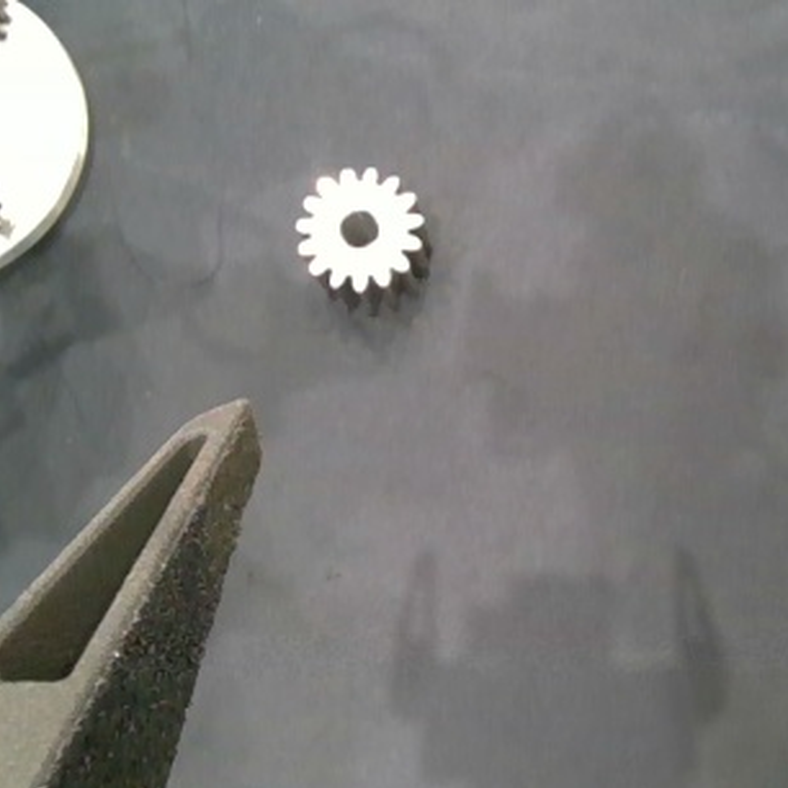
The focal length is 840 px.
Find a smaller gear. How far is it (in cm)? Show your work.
Pixel: (364, 245)
Edges: (307, 259), (420, 216)
Span in pixels = √((420 − 307)² + (259 − 216)²) = 121 px
Real span ≈ 4.7 cm
Depth = focal length × real span / span in pixels = 840 × 4.7 / 121 = 32.6 cm
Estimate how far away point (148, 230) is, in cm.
36.1
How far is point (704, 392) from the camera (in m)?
0.344
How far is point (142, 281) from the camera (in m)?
0.358
